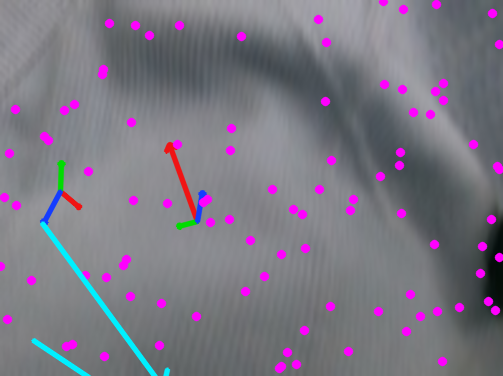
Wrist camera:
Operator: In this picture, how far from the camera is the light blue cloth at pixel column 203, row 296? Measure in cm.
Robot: 8.5 centimeters
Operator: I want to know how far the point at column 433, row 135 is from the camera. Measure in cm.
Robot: 10.0 centimeters
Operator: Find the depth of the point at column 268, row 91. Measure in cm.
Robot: 10.0 centimeters
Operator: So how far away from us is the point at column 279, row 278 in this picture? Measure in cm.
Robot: 8.9 centimeters
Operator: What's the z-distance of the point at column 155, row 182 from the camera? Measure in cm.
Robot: 9.2 centimeters
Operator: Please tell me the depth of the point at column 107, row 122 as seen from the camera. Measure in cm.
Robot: 9.5 centimeters
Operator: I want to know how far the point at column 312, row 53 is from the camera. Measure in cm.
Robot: 9.9 centimeters
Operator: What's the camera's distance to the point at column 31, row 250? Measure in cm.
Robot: 8.6 centimeters
